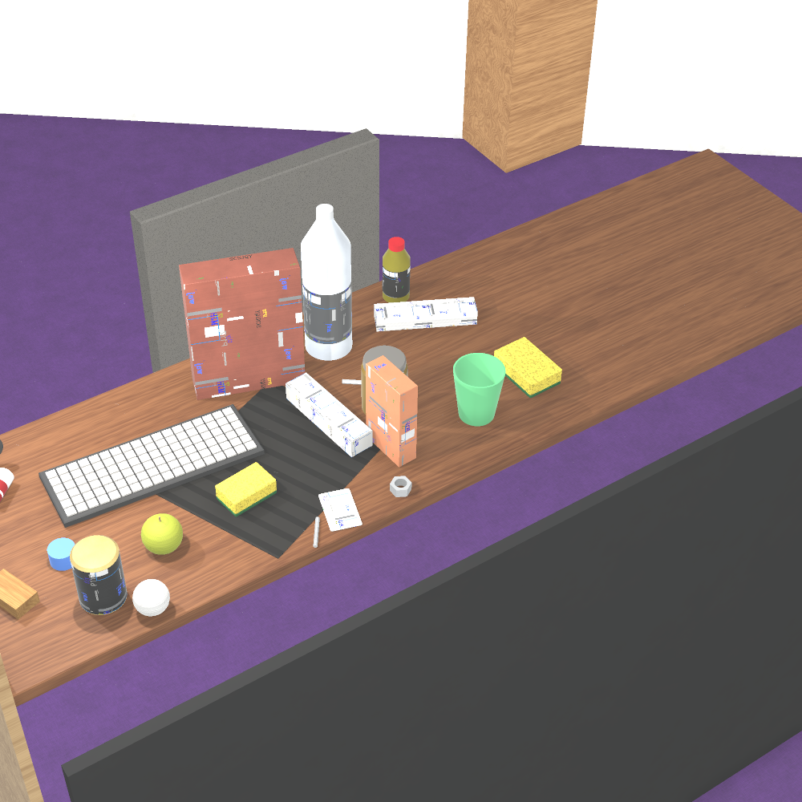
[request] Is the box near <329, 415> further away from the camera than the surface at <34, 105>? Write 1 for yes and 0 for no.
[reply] 0
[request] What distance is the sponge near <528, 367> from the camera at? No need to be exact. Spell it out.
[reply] nine feet
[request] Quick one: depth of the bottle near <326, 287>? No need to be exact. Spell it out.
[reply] eight feet
